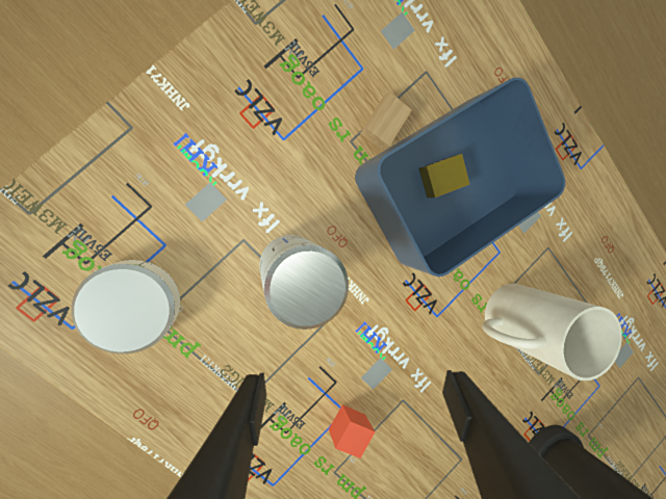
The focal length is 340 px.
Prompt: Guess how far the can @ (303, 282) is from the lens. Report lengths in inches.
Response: 10.0 inches

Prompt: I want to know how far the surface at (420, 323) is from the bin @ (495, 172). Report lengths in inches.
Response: 8.3 inches

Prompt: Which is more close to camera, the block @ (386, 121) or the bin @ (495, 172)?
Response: the block

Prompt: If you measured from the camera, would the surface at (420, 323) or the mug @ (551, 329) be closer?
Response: the mug @ (551, 329)

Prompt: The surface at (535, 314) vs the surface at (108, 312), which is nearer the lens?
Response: the surface at (108, 312)

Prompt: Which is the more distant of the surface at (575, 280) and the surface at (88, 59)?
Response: the surface at (88, 59)

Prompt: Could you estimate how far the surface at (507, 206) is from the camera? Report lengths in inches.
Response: 16.2 inches

